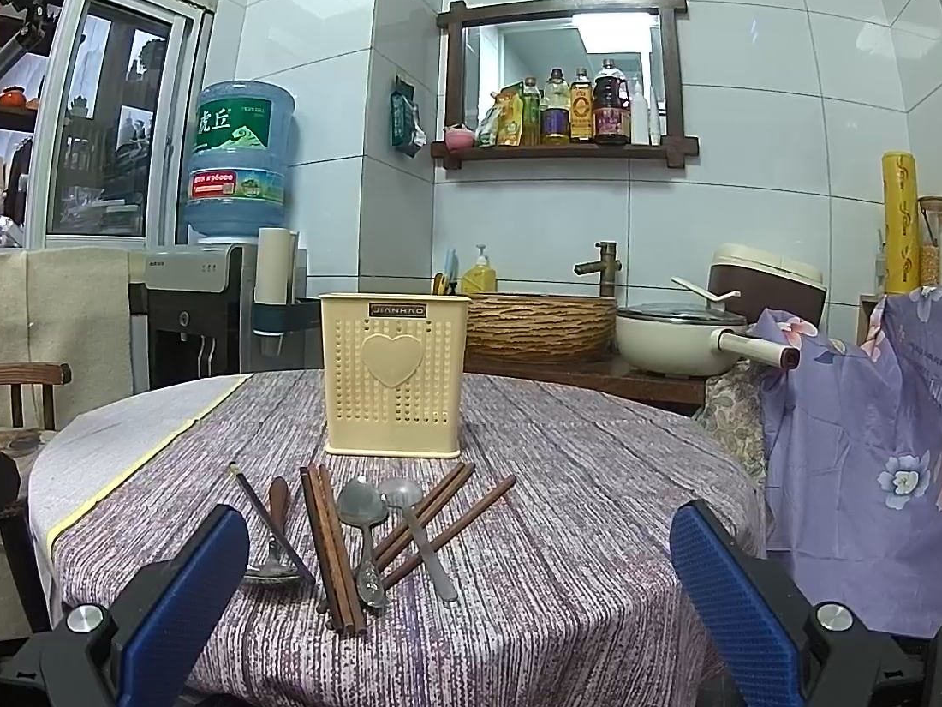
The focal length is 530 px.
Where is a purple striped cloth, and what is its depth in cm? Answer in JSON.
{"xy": [545, 694], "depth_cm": 23.1}
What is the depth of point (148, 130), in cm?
116.3
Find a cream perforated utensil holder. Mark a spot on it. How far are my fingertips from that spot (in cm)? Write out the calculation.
Where the fingertips would meet: at (463, 501), depth ≈ 12.9 cm
Cream perforated utensil holder: at (393, 350), depth ≈ 48.8 cm
Forward = object depth − fingertip depth = 48.8 − 12.9 = 35.9 cm
Right of the fingertips ≈ -6.2 cm
Down from the fingertips ≈ -4.2 cm
Straight-line distance = √(forward² + right² + down²) = √(35.9² + (-6.2)² + (-4.2)²) = 36.7 cm
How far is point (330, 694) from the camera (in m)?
0.200
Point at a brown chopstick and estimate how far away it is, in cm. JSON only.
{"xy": [483, 505], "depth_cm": 39.2}
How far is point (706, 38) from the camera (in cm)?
120.6
